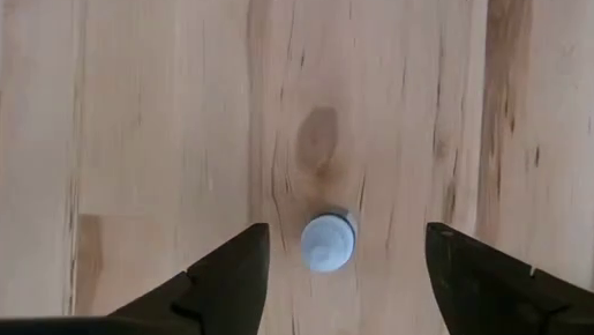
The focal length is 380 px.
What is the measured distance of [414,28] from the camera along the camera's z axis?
0.496ft

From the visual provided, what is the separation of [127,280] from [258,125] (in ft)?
0.306

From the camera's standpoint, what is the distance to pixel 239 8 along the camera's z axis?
16.5 cm

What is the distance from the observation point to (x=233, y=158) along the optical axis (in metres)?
0.165

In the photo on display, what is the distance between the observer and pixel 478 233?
0.145 m

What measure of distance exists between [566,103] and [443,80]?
0.048m

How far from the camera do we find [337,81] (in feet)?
0.514

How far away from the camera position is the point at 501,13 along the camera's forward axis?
145 millimetres

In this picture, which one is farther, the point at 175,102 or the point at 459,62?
the point at 175,102

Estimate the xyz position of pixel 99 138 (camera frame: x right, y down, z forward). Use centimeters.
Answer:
(-9.1, -1.4, 17.7)

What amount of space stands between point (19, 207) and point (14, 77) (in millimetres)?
62

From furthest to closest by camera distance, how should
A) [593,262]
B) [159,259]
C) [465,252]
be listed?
[159,259] → [593,262] → [465,252]

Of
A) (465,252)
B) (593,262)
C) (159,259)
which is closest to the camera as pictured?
(465,252)

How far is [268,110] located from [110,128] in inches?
2.96

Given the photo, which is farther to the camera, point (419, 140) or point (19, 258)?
point (19, 258)

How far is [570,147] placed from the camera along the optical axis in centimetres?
13.9

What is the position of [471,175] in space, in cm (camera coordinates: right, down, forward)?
(7.0, 0.3, 14.6)

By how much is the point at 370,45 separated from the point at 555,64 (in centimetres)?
7.2

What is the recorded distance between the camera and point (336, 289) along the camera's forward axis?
155 mm

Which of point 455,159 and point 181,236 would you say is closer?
point 455,159

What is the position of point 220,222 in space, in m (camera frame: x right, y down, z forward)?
(-0.033, 0.024, 0.165)

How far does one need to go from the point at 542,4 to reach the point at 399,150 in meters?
0.080

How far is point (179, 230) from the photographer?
16.9 cm
